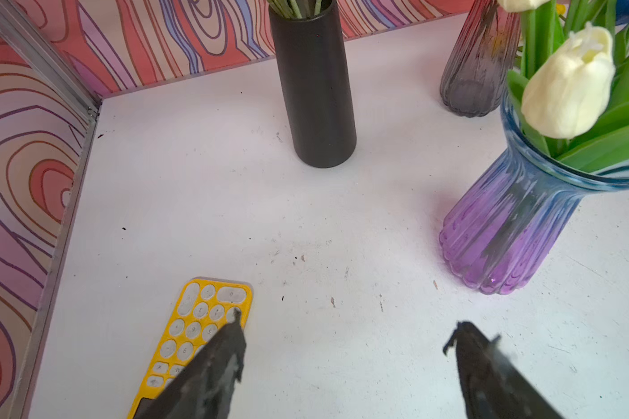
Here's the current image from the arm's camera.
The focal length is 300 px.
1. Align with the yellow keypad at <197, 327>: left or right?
left
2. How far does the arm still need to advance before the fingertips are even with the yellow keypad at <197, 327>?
16.4cm
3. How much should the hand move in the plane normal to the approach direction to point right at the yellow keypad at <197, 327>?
16.6cm to the left / 20.9cm down
